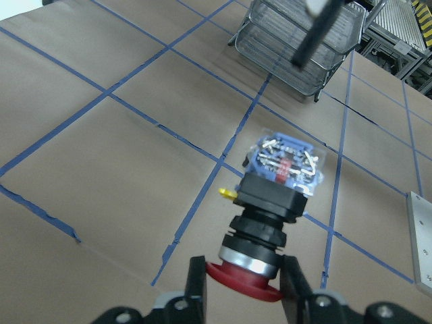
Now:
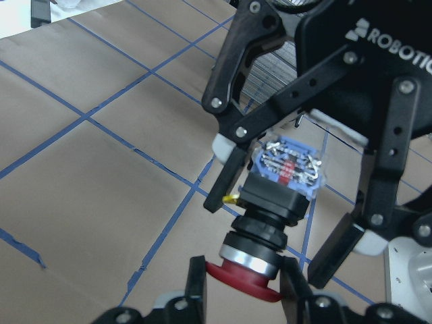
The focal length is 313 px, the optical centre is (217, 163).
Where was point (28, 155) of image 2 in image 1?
[54, 131]
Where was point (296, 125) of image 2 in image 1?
[316, 100]
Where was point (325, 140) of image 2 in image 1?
[345, 114]
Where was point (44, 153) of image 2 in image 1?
[70, 129]
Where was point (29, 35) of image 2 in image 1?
[43, 11]
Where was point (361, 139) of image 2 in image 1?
moved
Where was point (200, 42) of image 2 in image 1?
[215, 16]
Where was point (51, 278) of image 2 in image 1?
[88, 252]
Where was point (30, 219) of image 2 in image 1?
[62, 194]
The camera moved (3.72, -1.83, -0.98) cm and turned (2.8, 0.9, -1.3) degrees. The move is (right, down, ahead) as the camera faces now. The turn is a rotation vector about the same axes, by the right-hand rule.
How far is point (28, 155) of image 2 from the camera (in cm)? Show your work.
In image 1: (54, 131)
Lens distortion: small
Without the rotation = (54, 131) rotated by (-2.8, -0.9, 1.3) degrees = (49, 142)
Shift in x = 49 − 28 = 21 px
Pixels from centre = 49 − 217 = -168 px
Depth = (focal length × move right − pixels from centre × move ahead) ÷ shift = (313 × 3.72 − (-168) × (-0.98)) ÷ 21 = (1164.36 − 164.64) ÷ 21 = 999.72 ÷ 21 = 47.6 cm
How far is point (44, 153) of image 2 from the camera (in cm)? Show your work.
In image 1: (70, 129)
Lens distortion: small
Without the rotation = (70, 129) rotated by (-2.8, -0.9, 1.3) degrees = (65, 141)
Shift in x = 65 − 44 = 21 px
Pixels from centre = 65 − 217 = -152 px
Depth = (focal length × move right − pixels from centre × move ahead) ÷ shift = (313 × 3.72 − (-152) × (-0.98)) ÷ 21 = (1164.36 − 148.96) ÷ 21 = 1015.4 ÷ 21 = 48.4 cm
